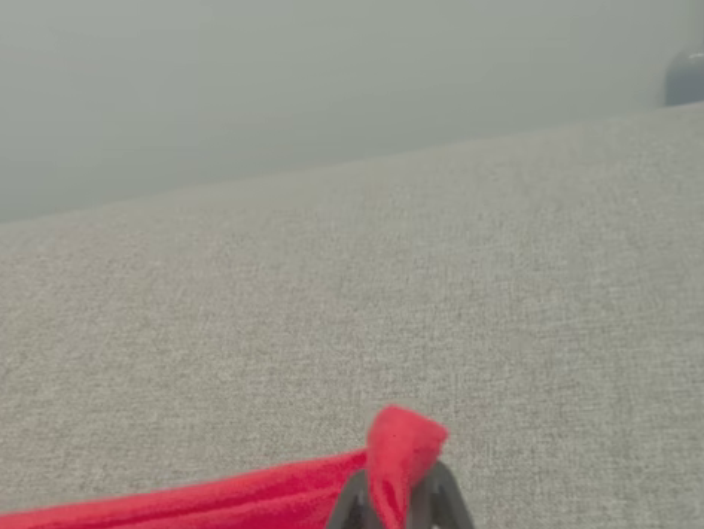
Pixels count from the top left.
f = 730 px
Query: Pick the farther one: the spot at (231, 312) or the spot at (52, 486).
Result: spot at (231, 312)
Query: I'd like to know which is nearer the camera: the spot at (663, 240) or the spot at (176, 102).
Result: spot at (663, 240)
Query: How much distance separates the camera from the spot at (276, 283)? (in centimeters) A rough figure will do.
Result: 28
Query: From the camera's point of view, is the spot at (584, 337) or the spot at (625, 528) farther away?
Result: spot at (584, 337)
Query: The spot at (176, 102) is how far from the spot at (276, 283)? (in centimeters) A rough figure will do.
Result: 44
Query: Compute the norm of the vector from the spot at (52, 486) to the spot at (231, 312). (in centimeters) A rough figure will do.
Result: 9
Query: Using depth, how far is the spot at (625, 528) from the spot at (663, 240)? (in centimeters) A rough figure will do.
Result: 11
